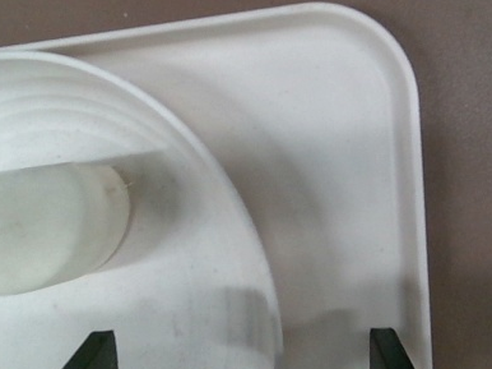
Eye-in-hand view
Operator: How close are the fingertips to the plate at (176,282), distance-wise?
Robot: Approximately 4.0 cm.
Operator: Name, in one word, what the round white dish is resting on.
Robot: Tray
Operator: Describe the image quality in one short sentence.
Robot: The image is somewhat soft and grainy, with muted colours.
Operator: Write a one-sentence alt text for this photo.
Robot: A pale, rounded object lies in a round white dish on a white tray with rounded corners, set on a brown surface.
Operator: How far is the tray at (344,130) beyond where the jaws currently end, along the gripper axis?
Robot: Approximately 1.5 cm.
